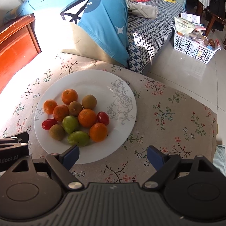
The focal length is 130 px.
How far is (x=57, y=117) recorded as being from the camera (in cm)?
21.6

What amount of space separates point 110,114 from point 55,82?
152 mm

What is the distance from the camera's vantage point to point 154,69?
810 millimetres

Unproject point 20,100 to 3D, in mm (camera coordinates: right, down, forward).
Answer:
(-246, -34, 277)

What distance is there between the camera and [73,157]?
0.106 meters

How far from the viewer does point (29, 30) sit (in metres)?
0.301

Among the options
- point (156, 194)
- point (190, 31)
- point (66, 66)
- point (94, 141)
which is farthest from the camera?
point (190, 31)

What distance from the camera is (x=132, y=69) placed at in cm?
36.5

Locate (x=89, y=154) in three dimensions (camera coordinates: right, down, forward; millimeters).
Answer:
(-38, 66, 195)

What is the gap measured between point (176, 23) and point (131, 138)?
39.92 inches

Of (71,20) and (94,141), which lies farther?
(71,20)

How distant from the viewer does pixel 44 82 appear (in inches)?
11.74

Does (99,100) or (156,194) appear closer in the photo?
(156,194)

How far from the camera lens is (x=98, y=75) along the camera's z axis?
277mm

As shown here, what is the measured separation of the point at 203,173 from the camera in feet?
0.183

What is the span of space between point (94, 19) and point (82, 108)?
190 millimetres

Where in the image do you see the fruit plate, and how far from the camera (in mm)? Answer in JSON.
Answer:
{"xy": [88, 78], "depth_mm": 278}

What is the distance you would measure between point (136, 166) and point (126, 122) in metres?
0.075
